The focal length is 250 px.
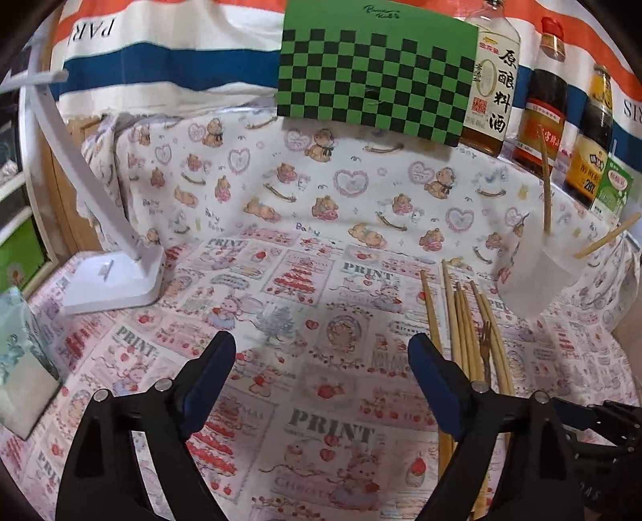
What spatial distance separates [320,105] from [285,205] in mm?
125

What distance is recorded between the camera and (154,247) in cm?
23.4

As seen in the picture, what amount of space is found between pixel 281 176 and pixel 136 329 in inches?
8.51

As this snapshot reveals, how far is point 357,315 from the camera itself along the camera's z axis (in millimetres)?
207

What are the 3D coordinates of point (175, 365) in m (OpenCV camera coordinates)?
(-0.105, 0.071, 0.148)

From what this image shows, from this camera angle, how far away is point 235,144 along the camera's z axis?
244 mm

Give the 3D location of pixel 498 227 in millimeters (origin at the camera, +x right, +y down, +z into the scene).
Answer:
(214, -48, 237)

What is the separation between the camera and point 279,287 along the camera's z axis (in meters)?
0.23

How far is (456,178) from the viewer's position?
0.22m

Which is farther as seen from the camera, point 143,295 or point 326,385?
point 143,295

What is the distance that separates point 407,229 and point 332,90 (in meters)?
0.17

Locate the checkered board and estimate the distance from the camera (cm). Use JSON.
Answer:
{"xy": [377, 76], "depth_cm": 15.8}

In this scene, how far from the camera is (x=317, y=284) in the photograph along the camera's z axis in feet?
0.77

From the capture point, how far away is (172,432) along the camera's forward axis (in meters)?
0.05

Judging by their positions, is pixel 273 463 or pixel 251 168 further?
pixel 251 168

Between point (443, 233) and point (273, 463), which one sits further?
point (443, 233)

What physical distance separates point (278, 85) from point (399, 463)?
307 millimetres

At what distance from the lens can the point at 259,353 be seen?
0.553 ft
